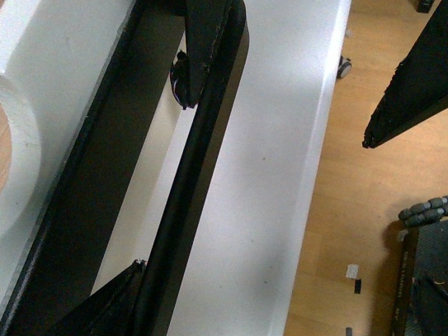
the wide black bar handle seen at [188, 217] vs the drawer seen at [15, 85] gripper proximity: The wide black bar handle
